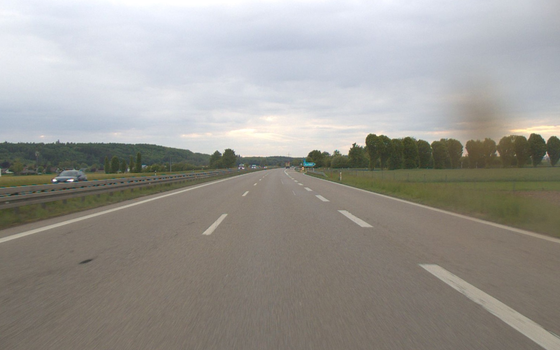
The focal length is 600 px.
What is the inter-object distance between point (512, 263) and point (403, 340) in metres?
5.09

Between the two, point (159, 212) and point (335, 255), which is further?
point (159, 212)

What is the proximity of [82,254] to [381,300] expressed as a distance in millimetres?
5801

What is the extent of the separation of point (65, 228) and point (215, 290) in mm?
8598

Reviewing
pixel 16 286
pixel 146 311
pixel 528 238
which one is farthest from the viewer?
pixel 528 238

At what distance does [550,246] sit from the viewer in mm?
11839

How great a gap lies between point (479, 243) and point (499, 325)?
6.58m

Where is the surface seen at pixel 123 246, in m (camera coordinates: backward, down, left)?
(-11.47, 1.30, 2.97)

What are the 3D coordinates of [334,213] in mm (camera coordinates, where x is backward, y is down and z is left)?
(-19748, 1213, -1800)

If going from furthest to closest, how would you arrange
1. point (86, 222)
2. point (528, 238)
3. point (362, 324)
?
point (86, 222) → point (528, 238) → point (362, 324)

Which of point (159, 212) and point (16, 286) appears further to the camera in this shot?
point (159, 212)

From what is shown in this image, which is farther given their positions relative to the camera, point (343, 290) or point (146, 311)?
point (343, 290)

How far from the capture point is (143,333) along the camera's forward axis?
18.4 feet

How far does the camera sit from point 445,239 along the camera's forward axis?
1293 cm

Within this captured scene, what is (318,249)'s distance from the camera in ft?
36.9

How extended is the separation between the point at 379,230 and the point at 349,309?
329 inches

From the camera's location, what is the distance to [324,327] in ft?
19.2

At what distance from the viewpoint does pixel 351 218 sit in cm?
1804

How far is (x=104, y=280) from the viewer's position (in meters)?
8.15

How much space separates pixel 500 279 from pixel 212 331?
4473 mm

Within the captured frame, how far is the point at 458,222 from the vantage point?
16.9 metres

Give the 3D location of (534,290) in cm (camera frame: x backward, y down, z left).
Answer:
(-763, 139, -322)

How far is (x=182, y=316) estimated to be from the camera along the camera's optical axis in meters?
6.17
